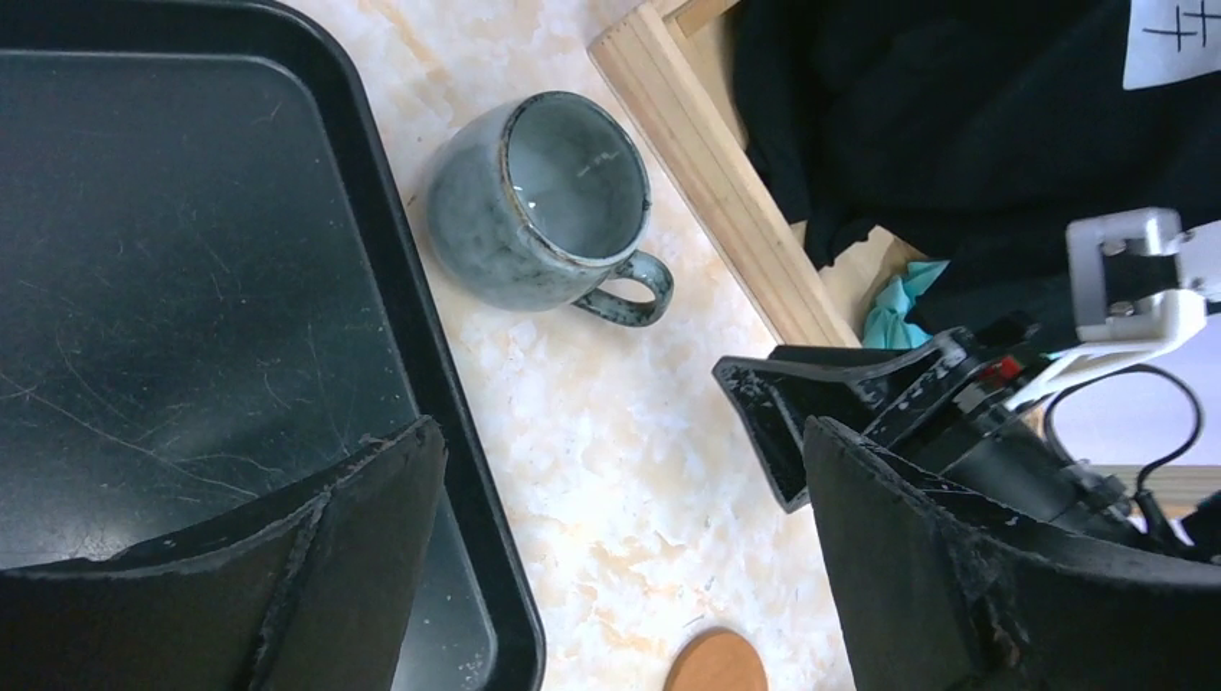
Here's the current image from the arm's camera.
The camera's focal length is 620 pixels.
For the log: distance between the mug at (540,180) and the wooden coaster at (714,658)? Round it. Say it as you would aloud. thirty centimetres
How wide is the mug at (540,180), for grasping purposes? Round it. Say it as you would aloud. ten centimetres
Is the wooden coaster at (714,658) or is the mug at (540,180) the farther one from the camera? the wooden coaster
